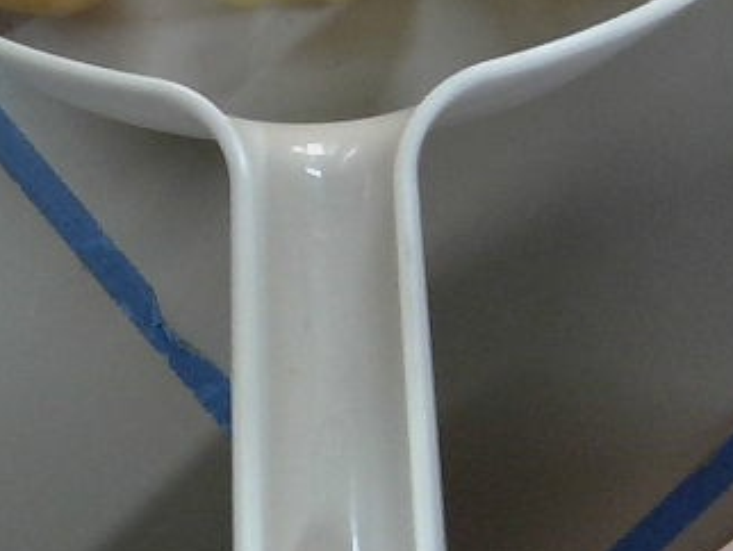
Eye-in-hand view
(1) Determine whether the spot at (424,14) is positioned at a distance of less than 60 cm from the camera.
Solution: Yes.
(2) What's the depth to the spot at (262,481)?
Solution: Around 15.2 cm.
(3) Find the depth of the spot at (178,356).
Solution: Around 28.1 cm.
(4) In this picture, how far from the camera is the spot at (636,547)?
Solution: Around 28.9 cm.
